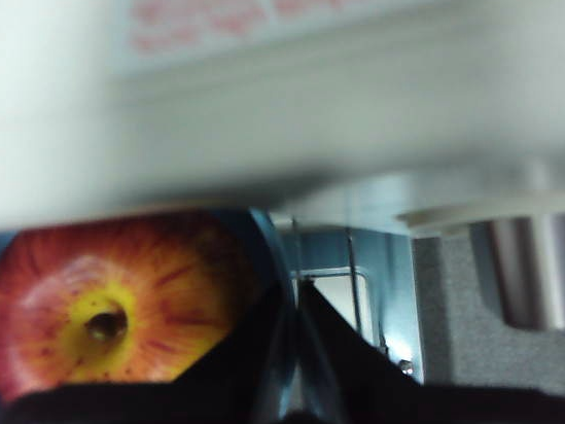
The surface at 377,242 is how far from the surface at 204,381? Give it in millimetres. Leave out the unit.
132

Of the surface at 377,242 and the surface at 524,322, which sits deeper in the scene?
surface at 377,242

Give me the range from the camera to the surface at 204,381. Give it in millimetres. Leave out the unit.
81

Can you tell how far the surface at 78,259 is from the camera? Give it in millimetres. Leave out the unit.
121

Work out whether the surface at 116,403 or the surface at 21,350 is the more distant one.
surface at 21,350

How far is the surface at 278,153 from where the picture was taken? Give it in millimetres. Leave out the unit.
48

